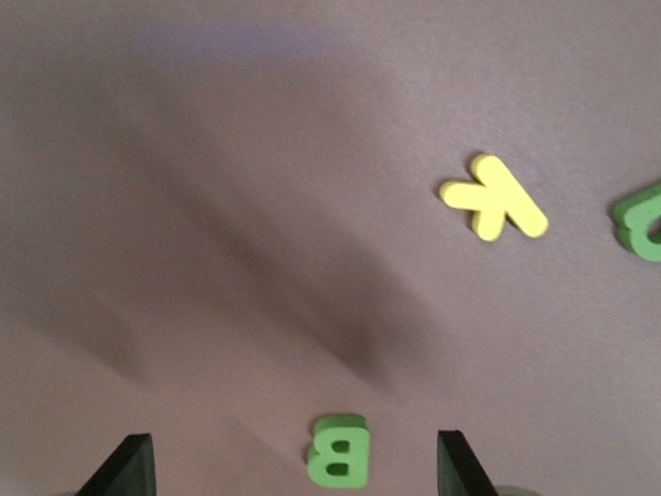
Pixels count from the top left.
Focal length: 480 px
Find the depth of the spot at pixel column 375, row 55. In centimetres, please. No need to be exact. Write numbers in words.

Sixteen centimetres.

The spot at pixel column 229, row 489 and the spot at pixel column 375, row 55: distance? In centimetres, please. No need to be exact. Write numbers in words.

Eighteen centimetres.

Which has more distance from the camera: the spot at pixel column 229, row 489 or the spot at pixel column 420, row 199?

The spot at pixel column 229, row 489.

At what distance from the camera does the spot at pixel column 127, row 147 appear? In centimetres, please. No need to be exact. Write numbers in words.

Sixteen centimetres.

